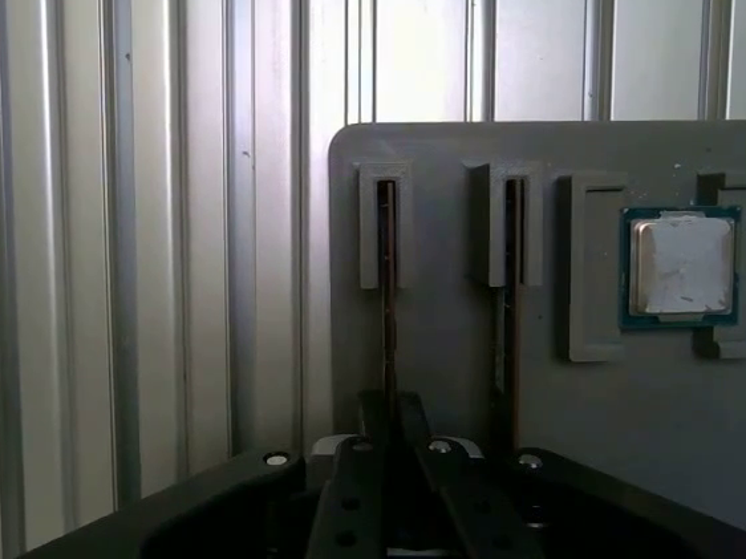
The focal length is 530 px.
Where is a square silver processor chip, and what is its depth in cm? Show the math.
Position in the image: (684, 250)
Edges: (682, 211), (682, 318)
Apparent size = 318 - 211 = 107 px
Physical size ≈ 3.2 cm
Depth = focal length × physical size / apparent size = 530 × 3.2 / 107 = 15.9 cm
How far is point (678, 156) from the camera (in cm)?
16.4
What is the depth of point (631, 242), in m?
0.156
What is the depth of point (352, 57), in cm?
17.0
